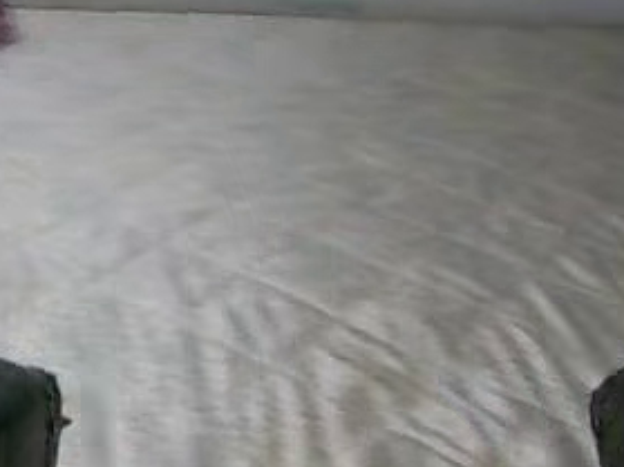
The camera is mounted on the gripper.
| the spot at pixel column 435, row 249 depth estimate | 854 millimetres. |
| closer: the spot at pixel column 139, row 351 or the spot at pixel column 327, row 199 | The spot at pixel column 139, row 351. |
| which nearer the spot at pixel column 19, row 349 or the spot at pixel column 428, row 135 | The spot at pixel column 19, row 349. |
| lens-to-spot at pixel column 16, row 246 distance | 786 millimetres. |
